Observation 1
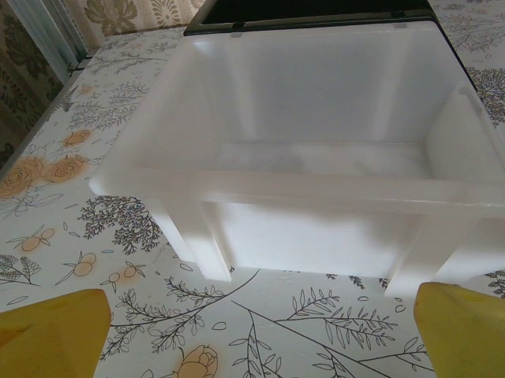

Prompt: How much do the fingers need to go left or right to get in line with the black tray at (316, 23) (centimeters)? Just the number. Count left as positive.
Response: -3.2

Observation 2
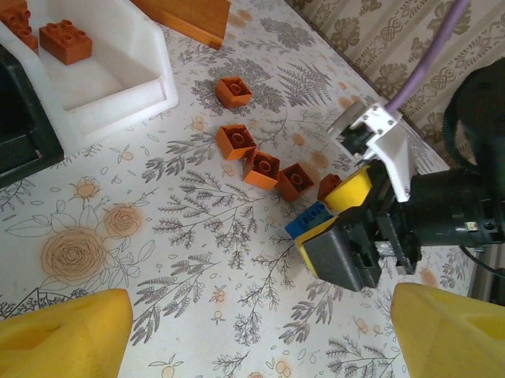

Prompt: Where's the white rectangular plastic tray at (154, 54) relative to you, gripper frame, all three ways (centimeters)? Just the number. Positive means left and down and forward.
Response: [+9.4, -6.1, +23.3]

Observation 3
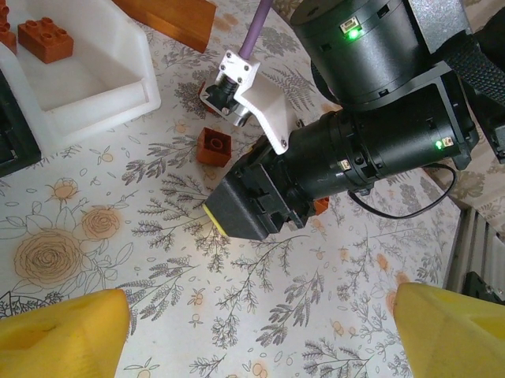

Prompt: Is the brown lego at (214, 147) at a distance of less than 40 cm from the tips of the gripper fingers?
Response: yep

